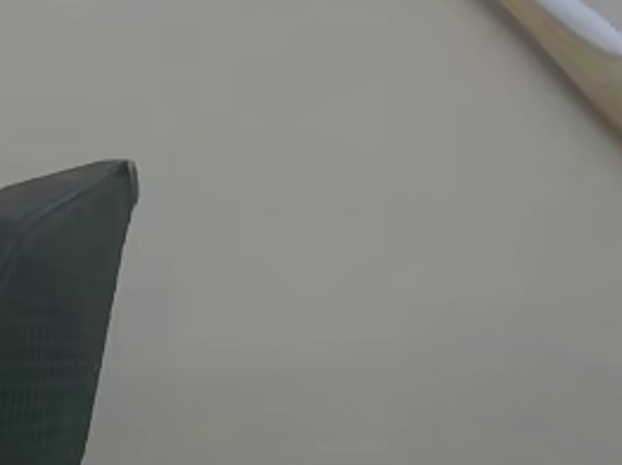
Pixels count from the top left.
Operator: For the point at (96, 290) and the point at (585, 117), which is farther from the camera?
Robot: The point at (585, 117)
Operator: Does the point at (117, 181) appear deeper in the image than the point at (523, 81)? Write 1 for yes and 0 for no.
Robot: 0
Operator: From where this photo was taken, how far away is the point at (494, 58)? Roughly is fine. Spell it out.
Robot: Twenty-one centimetres
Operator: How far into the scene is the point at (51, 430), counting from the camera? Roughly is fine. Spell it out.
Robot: Eight centimetres
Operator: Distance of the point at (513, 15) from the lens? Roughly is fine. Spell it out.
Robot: Twenty-two centimetres
